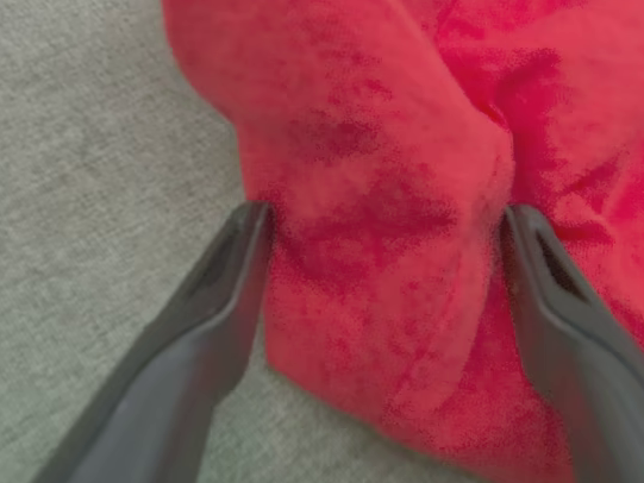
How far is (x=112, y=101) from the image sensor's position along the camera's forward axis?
0.13 m

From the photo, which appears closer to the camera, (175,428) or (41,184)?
(175,428)

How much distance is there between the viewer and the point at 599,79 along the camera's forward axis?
0.315 feet

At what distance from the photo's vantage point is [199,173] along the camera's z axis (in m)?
0.12

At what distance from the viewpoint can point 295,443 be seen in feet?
0.33

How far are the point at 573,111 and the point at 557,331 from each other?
40mm

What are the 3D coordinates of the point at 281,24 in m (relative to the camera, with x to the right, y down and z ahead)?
(-0.006, -0.030, 0.079)

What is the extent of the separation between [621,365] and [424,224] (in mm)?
33

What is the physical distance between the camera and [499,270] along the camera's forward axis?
0.10m

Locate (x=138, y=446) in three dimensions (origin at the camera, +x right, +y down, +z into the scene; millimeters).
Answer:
(-20, 22, 67)

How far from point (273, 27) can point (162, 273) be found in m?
0.05

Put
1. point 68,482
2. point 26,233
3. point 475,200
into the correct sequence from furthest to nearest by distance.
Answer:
point 26,233, point 475,200, point 68,482

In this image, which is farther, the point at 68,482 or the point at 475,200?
the point at 475,200

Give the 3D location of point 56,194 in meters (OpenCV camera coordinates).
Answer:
(-0.050, -0.009, 0.113)

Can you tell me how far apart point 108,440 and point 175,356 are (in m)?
0.01

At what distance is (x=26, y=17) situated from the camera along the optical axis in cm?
13.7

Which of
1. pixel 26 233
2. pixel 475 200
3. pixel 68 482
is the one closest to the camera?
pixel 68 482

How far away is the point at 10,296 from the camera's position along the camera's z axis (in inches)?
4.07

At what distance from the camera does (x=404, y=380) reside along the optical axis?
0.09 metres

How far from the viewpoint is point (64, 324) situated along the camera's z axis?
0.336ft

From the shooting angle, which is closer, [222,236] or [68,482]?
[68,482]

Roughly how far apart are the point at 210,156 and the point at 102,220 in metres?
0.03

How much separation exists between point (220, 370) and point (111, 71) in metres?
0.08
